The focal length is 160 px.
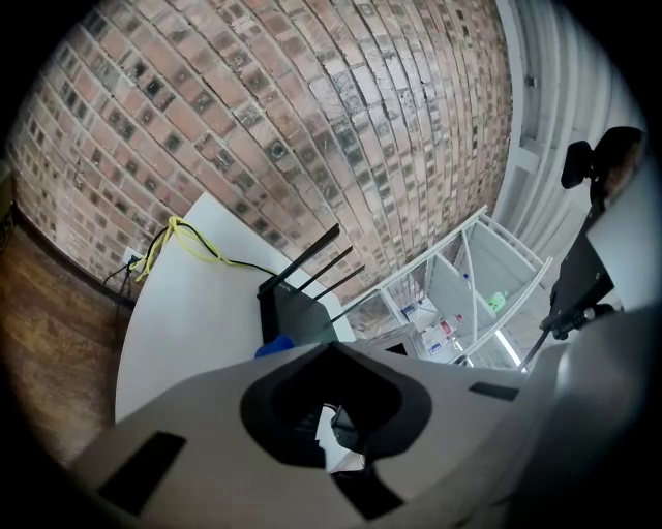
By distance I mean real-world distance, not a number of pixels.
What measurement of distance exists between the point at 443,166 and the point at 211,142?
86.4 cm

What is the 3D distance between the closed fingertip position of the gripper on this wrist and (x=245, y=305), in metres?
0.238

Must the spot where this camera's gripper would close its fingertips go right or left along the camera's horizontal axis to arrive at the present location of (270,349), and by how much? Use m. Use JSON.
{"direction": "left", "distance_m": 0.098}

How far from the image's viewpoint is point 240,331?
0.228m

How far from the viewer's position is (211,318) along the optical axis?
7.58 inches

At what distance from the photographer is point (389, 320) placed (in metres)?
1.846

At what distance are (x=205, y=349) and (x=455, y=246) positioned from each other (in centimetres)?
165.2

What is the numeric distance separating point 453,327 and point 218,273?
4.059 ft

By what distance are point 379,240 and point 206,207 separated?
2.250ft

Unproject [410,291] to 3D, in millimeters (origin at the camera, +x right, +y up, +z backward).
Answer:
(777, -286, -1428)

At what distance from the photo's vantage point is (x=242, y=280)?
30.5cm

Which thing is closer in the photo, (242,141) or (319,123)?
(242,141)

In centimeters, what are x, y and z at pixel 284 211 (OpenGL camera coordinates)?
(-14.7, 16.6, -47.6)

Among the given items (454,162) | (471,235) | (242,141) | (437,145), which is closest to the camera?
(242,141)

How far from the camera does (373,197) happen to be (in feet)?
1.835

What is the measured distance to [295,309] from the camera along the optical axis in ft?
1.117

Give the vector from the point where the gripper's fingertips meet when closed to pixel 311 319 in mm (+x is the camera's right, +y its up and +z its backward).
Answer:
(-56, -90, -269)

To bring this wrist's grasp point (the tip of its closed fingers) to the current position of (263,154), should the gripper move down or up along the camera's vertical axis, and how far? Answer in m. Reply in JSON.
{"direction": "up", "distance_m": 0.337}

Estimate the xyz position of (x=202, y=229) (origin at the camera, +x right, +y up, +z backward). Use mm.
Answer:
(-266, 68, -266)

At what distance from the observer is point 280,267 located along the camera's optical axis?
0.511 meters

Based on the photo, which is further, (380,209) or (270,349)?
(380,209)

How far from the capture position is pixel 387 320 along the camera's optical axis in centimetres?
180.6

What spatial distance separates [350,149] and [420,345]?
0.508 m

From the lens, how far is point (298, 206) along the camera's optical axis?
481mm

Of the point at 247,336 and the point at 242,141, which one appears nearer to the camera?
the point at 247,336

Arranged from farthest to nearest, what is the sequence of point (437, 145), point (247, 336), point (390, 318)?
1. point (390, 318)
2. point (437, 145)
3. point (247, 336)

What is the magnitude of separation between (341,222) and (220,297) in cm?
47.6
